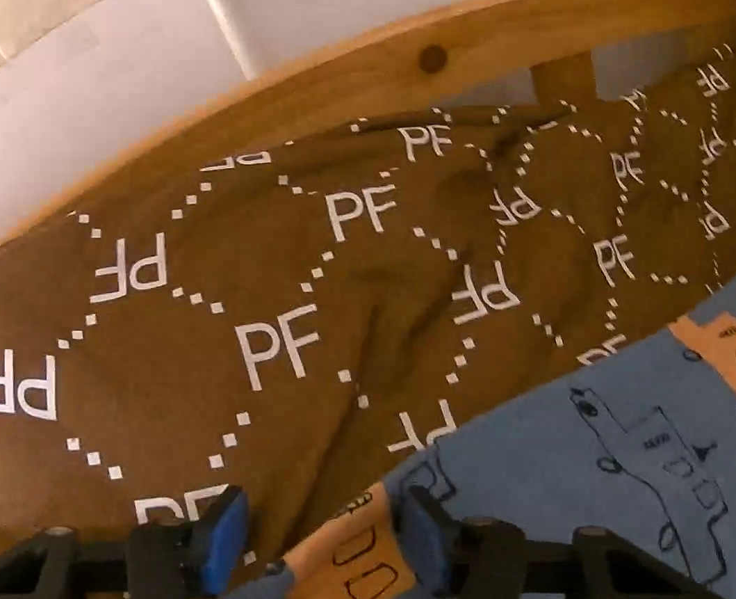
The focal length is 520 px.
- Which sits further from the lens, point (146, 24) or point (618, 456)?
- Point (146, 24)
- Estimate how far from the lens point (637, 1) is. Roughly is fine. Don't use digits.
- Twelve inches
- In terms of depth, which comes first from the camera: point (330, 229) or point (274, 126)?
- Point (330, 229)
- What's the depth to point (637, 485)? Roughly is fine. Don't use digits.
- Six inches
- does point (611, 341) sit further than 22 inches away from the lens
- No
